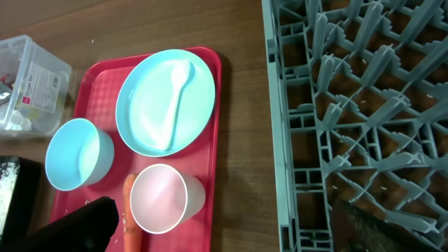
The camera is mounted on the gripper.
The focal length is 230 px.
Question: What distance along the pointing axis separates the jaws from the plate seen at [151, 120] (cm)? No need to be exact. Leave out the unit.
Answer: 28

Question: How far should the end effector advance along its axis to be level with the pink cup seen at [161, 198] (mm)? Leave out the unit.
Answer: 170

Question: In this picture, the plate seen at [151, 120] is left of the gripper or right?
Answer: left

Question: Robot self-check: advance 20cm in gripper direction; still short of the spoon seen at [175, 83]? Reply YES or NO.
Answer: YES

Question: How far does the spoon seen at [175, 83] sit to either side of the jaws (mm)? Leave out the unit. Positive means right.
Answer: -81

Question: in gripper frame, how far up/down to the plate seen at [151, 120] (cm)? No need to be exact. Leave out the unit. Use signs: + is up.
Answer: -8

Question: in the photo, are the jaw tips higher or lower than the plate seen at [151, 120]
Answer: lower

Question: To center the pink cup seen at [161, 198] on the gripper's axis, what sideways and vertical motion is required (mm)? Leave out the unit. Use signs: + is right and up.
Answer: [-84, -150]

